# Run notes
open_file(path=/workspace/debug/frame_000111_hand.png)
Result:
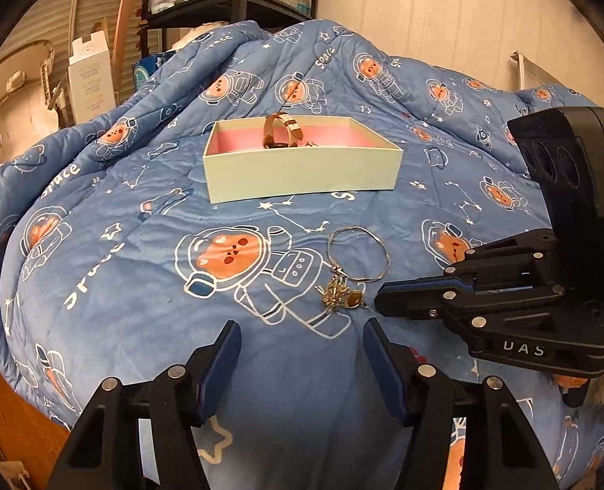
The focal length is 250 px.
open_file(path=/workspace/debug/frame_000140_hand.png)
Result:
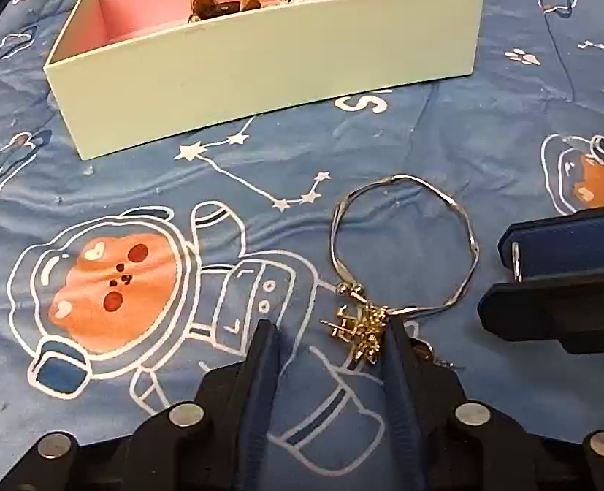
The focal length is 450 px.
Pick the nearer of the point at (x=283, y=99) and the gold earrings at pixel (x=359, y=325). The nearer one is the gold earrings at pixel (x=359, y=325).
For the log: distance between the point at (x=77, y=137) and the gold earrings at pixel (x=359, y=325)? Around 5.6 inches.
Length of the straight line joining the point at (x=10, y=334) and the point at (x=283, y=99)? Best guess: 5.7 inches.
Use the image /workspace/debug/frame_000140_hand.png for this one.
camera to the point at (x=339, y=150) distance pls Approximately 6.9 inches.
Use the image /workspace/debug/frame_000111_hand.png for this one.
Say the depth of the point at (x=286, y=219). Roughly 8.1 inches from the viewpoint.
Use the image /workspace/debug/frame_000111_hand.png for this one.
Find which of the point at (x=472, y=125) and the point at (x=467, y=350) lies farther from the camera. the point at (x=472, y=125)
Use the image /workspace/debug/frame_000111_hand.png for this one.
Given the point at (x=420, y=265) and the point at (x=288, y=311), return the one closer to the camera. The nearer one is the point at (x=288, y=311).
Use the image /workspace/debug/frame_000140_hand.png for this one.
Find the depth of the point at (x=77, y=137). That's 6.8 inches.
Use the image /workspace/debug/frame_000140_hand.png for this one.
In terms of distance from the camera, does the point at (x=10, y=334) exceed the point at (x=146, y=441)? Yes
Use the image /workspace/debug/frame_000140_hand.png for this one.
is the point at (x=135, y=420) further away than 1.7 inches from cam Yes
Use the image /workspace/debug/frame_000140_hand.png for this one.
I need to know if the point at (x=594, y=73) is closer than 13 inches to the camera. Yes
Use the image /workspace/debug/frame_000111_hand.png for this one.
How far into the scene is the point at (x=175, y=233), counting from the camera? The camera is 7.2 inches from the point at (x=175, y=233).
